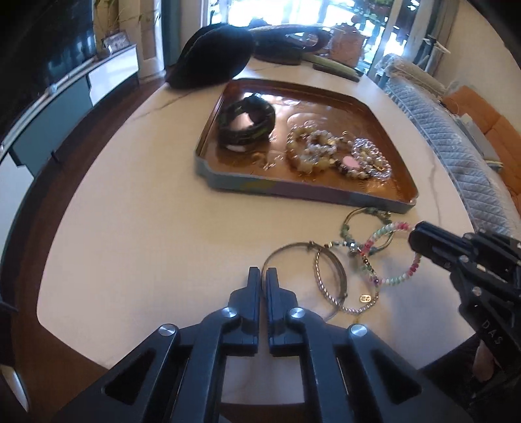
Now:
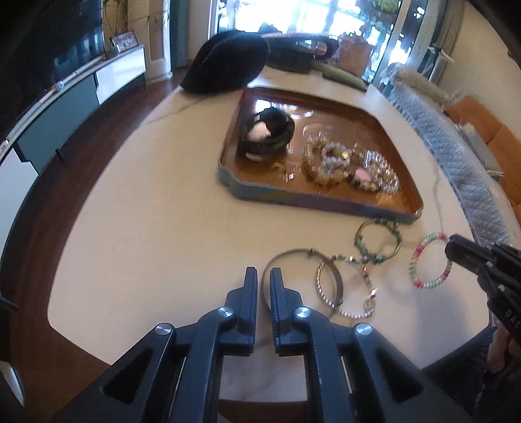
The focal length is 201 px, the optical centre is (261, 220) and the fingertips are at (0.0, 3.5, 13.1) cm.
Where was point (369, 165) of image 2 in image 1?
[357, 152]
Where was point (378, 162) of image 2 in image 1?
[368, 150]
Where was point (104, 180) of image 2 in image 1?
[87, 178]
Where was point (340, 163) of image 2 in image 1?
[324, 150]
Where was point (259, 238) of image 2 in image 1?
[237, 230]
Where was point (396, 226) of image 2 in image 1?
[388, 216]
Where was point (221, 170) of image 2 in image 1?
[197, 162]
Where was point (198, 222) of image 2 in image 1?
[173, 216]
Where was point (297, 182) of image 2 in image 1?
[279, 171]
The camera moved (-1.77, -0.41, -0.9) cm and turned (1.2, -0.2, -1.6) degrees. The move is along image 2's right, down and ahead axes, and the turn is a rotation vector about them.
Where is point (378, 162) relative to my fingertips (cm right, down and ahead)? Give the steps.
Same point in image 1: (368, 150)
Lens distortion: too large to triangulate
Depth: about 23.8 cm
Right of the camera: about 16.4 cm
Down from the camera: about -8.1 cm
Offset = (right, down, depth) - fingertips = (16.4, -8.1, 23.8) - (0.0, 3.5, 13.1) = (16.4, -11.6, 10.7) cm
Would the fingertips close on that exact spot? no
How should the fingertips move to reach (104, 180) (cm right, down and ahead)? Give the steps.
Same point in image 1: (87, 178)
Lens distortion: too large to triangulate
Depth: about 17.5 cm
Right of the camera: about -18.1 cm
Down from the camera: about -4.6 cm
Offset = (right, down, depth) - fingertips = (-18.1, -4.6, 17.5) - (0.0, 3.5, 13.1) = (-18.1, -8.1, 4.4) cm
Would the fingertips close on that exact spot? no
